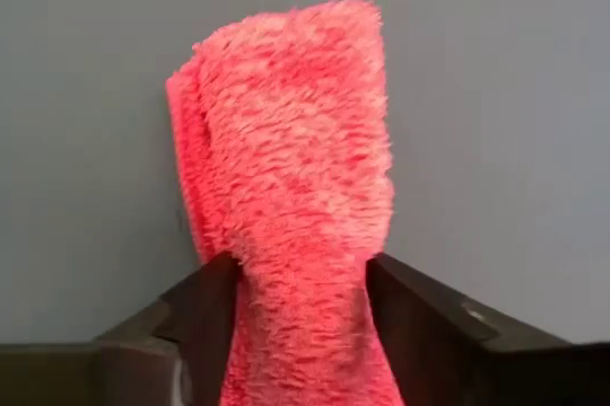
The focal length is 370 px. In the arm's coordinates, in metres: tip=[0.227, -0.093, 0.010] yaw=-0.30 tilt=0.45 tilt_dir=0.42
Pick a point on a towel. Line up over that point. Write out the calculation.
Towel: at (292, 214)
Where the gripper would land: (301, 270)
Offset right in the image ~ -0.008 m
Offset up in the image ~ 0.019 m
Image right, in the arm's axes = (cos(yaw), sin(yaw)) = (cos(-0.30), sin(-0.30)) = (0.955, -0.296)
Image up, in the arm's axes = (-sin(yaw), cos(yaw)) = (0.296, 0.955)
Move = offset right * image right + offset up * image up = -0.008 * (0.955, -0.296) + 0.019 * (0.296, 0.955) = (-0.002, 0.021) m
Target = tip + move = (0.227, -0.093) + (-0.002, 0.021) = (0.225, -0.072) m
Distance to move = sqrt((-0.002)**2 + 0.021**2) = 0.021 m
Lined up before moving (within 0.02 m)? 0.021 >= 0.02, so no
